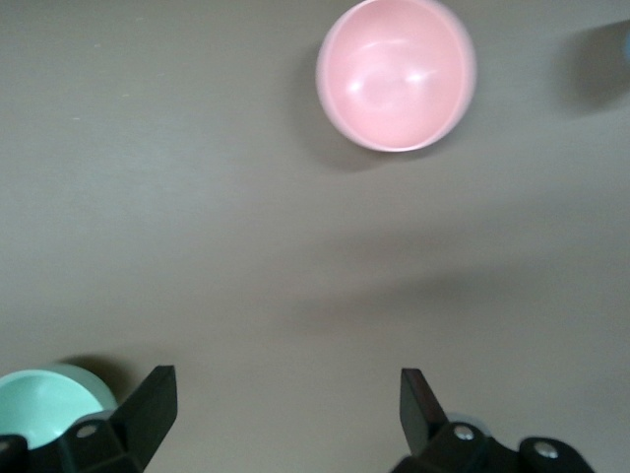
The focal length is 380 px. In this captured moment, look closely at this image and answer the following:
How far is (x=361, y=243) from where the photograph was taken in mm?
416

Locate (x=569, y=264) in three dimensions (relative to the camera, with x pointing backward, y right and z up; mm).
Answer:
(-421, 281, -30)

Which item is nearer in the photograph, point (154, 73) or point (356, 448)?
point (154, 73)

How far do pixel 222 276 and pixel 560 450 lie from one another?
36.5 centimetres

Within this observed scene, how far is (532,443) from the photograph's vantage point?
0.325 feet

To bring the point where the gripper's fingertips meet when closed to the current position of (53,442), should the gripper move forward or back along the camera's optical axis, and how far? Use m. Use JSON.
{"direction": "back", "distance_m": 0.060}

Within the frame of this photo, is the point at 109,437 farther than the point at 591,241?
No

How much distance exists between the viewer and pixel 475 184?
40.9 centimetres

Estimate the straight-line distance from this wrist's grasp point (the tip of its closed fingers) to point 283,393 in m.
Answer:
0.299

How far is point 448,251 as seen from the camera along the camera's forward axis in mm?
418

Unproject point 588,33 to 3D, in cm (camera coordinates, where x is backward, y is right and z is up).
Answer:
(-39.1, 28.0, 21.2)

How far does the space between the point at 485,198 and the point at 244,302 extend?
0.287m

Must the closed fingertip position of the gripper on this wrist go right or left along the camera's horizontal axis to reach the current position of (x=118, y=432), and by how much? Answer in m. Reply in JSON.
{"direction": "left", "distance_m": 0.048}

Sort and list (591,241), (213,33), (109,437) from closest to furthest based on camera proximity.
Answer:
(109,437)
(213,33)
(591,241)

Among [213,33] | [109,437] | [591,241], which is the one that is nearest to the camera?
[109,437]

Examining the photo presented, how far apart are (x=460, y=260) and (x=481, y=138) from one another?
5.23 inches

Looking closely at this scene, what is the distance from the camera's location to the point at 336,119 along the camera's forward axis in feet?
1.134

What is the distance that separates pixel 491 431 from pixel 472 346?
0.109m

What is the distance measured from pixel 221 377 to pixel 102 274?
176mm

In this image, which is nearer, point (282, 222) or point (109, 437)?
point (109, 437)

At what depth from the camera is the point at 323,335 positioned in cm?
42.8

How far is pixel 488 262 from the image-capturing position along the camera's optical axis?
420mm

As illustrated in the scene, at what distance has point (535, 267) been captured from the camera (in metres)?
0.421

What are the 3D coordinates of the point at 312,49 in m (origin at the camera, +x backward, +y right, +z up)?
(-0.389, -0.005, 0.193)

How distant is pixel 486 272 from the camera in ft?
1.381

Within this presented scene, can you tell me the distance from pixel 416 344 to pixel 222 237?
0.247 metres

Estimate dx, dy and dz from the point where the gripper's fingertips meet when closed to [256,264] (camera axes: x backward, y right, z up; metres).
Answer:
(-0.254, -0.056, 0.031)
